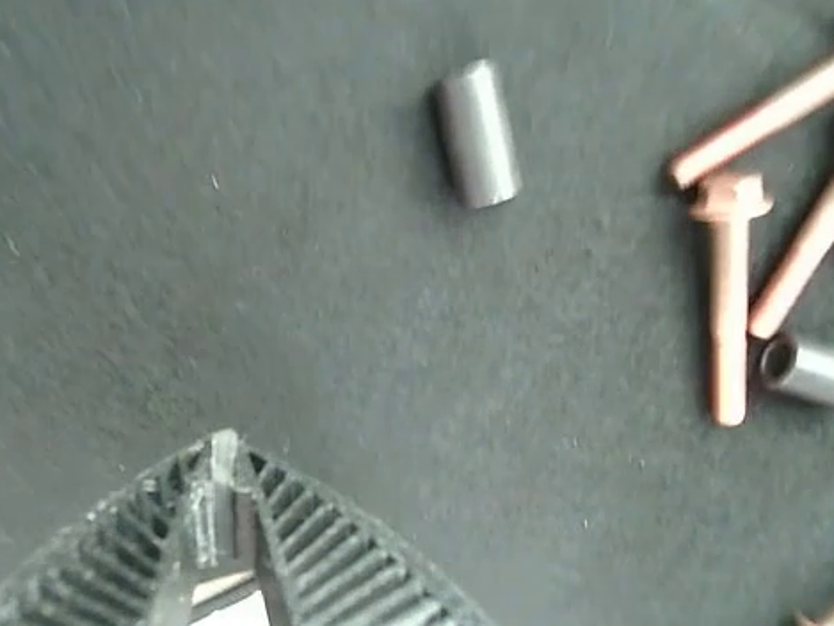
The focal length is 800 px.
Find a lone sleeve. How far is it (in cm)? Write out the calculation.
Location: (477, 134)
Edge pixels: (461, 67), (493, 204)
Span in the image = √((493 − 461)² + (204 − 67)²) = 141 px
Physical span ≈ 3.8 cm
Distance from the camera = focal length × physical span / span in the image = 800 × 3.8 / 141 = 21.6 cm
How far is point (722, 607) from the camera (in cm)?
26.5
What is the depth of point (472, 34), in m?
0.22
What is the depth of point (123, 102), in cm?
22.8
